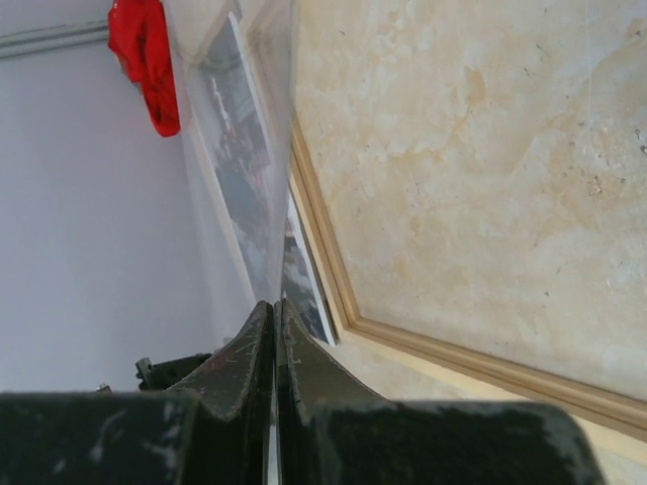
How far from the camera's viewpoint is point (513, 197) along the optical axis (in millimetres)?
249

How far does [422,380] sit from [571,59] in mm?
284

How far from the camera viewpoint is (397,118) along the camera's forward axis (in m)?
0.30

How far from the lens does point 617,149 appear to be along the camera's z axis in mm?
195

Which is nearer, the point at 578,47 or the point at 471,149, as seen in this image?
the point at 578,47

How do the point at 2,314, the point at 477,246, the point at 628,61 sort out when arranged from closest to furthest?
the point at 628,61 → the point at 477,246 → the point at 2,314

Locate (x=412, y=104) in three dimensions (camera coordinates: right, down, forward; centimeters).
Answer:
(5.7, -8.9, 28.8)

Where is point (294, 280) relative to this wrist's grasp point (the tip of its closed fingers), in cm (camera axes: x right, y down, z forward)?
(-2.3, 2.9, 43.1)

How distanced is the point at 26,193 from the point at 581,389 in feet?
2.88

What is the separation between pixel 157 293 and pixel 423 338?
633 mm

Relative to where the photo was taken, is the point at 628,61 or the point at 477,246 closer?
the point at 628,61

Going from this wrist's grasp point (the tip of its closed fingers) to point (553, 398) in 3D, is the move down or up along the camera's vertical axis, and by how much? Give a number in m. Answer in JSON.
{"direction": "down", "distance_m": 0.067}

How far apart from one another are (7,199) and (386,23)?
0.78 meters

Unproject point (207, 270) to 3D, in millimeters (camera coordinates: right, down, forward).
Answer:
(-242, 58, 894)

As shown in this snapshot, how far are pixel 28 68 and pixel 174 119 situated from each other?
31.6cm

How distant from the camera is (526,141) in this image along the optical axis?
23.0cm

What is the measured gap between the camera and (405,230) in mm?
342

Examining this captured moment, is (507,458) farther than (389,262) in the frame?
No

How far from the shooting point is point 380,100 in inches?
12.37

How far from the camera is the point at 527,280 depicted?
0.853 feet

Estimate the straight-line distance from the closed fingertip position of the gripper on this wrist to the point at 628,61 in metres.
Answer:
0.17

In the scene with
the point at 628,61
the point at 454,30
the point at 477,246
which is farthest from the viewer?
the point at 477,246

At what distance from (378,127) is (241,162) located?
12.04 inches

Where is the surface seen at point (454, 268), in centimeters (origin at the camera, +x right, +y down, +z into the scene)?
(8.9, 1.8, 30.8)

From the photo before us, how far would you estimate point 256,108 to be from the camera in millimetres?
486

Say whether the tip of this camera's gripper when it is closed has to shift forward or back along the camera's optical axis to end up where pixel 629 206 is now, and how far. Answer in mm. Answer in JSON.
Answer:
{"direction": "forward", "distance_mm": 51}

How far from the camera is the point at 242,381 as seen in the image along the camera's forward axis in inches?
3.07
